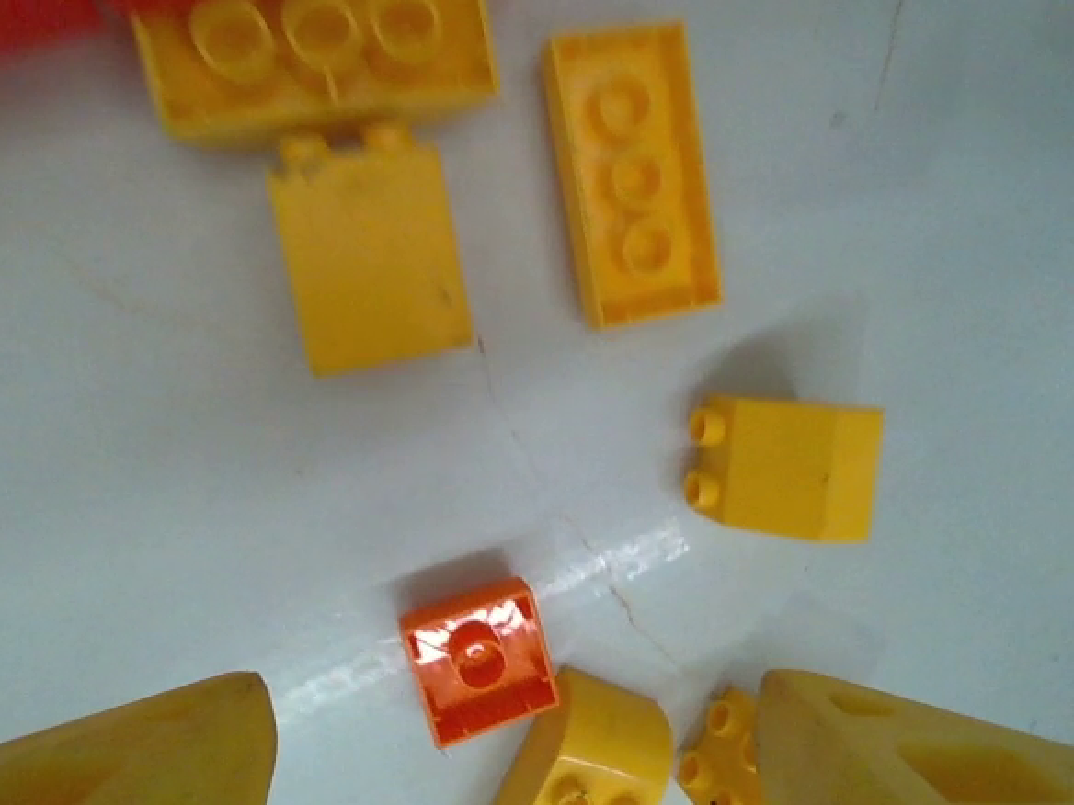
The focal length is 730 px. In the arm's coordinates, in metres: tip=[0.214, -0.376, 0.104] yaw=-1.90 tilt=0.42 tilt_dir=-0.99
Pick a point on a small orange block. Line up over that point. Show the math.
Small orange block: at (479, 658)
Going straight down, the gripper lands at: (418, 546)
Gap right in the picture ~ 0.012 m
Gap up in the picture ~ -0.026 m
Picture right, in the arm's axes = (cos(yaw), sin(yaw)) = (cos(-1.90), sin(-1.90)) = (-0.323, -0.946)
Picture up, in the arm's axes = (-sin(yaw), cos(yaw)) = (0.946, -0.323)
Move = gap right * picture right + gap up * picture up = 0.012 * (-0.323, -0.946) + (-0.026) * (0.946, -0.323) = (-0.028, -0.003) m
Goal = tip + move = (0.214, -0.376) + (-0.028, -0.003) = (0.186, -0.379) m
Length of the move = sqrt((-0.028)**2 + (-0.003)**2) = 0.028 m
Lined up already (within 0.02 m)? 0.028 >= 0.02, so no
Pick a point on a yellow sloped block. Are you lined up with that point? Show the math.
Yellow sloped block: at (569, 787)
Going straight down, the gripper lands at: (418, 546)
Gap right in the picture ~ 0.031 m
Gap up in the picture ~ -0.056 m
Picture right, in the arm's axes = (cos(yaw), sin(yaw)) = (cos(-1.90), sin(-1.90)) = (-0.323, -0.946)
Picture up, in the arm's axes = (-sin(yaw), cos(yaw)) = (0.946, -0.323)
Move = gap right * picture right + gap up * picture up = 0.031 * (-0.323, -0.946) + (-0.056) * (0.946, -0.323) = (-0.063, -0.011) m
Goal = tip + move = (0.214, -0.376) + (-0.063, -0.011) = (0.151, -0.387) m
Length of the move = sqrt((-0.063)**2 + (-0.011)**2) = 0.064 m
Lined up (within 0.02 m)? 0.064 >= 0.02, so no
